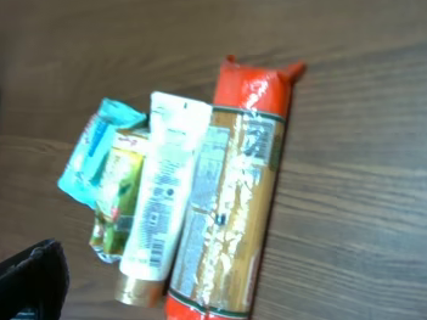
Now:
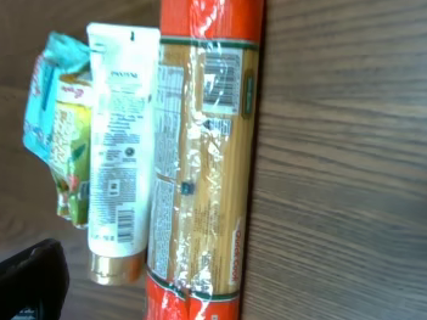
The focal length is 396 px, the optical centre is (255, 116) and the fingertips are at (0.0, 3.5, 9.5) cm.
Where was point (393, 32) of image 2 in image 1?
[381, 120]
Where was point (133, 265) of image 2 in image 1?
[154, 291]
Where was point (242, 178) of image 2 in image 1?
[263, 216]
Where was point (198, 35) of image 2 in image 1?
[244, 107]
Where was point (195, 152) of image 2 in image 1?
[230, 191]
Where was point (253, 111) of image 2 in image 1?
[276, 166]
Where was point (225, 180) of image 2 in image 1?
[251, 215]
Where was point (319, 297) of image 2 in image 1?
[316, 316]
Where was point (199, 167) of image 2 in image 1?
[232, 203]
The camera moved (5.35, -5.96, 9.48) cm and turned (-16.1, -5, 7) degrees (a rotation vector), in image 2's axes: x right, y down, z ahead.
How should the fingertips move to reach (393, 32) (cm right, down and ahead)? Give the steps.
Same point in image 1: (381, 120)
Lens distortion: small
With the camera's turn undone = (381, 120) rotated by (16.1, 5, -7) degrees = (419, -15)
Parallax in y = -15 − 32 = -47 px
Pixels from centre = -15 − 116 = -131 px
Depth = (focal length × move down − pixels from centre × move ahead) / parallax = (396 × (-5.96) − (-131) × 9.48) / (-47) = (-2360.16 − (-1241.88)) / (-47) = -1118.28 / (-47) = 23.8 cm
Right of the camera = (x − centre x) × depth / focal length = (393 − 255) × 23.8 / 396 = 8.3 cm
Down from the camera = (y − centre y) × depth / focal length = (32 − 116) × 23.8 / 396 = -5.0 cm
From the fingertips = (right, down, depth) − fingertips = (8.3, -5.0, 23.8) − (0.0, 3.5, 9.5) = (8.3, -8.5, 14.3) cm
Is that point where the fingertips would close? no
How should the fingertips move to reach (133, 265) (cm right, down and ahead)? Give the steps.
Same point in image 1: (154, 291)
Lens distortion: small
With the camera's turn undone = (154, 291) rotated by (16.1, 5, -7) degrees = (210, 176)
Parallax in y = 176 − 265 = -89 px
Pixels from centre = 176 − 116 = 60 px
Depth = (focal length × move down − pixels from centre × move ahead) / parallax = (396 × (-5.96) − 60 × 9.48) / (-89) = (-2360.16 − 568.8) / (-89) = -2928.96 / (-89) = 32.9 cm
Right of the camera = (x − centre x) × depth / focal length = (133 − 255) × 32.9 / 396 = -10.1 cm
Down from the camera = (y − centre y) × depth / focal length = (265 − 116) × 32.9 / 396 = 12.4 cm
From the fingertips = (right, down, depth) − fingertips = (-10.1, 12.4, 32.9) − (0.0, 3.5, 9.5) = (-10.1, 8.9, 23.4) cm
Is that point where the fingertips would close? no
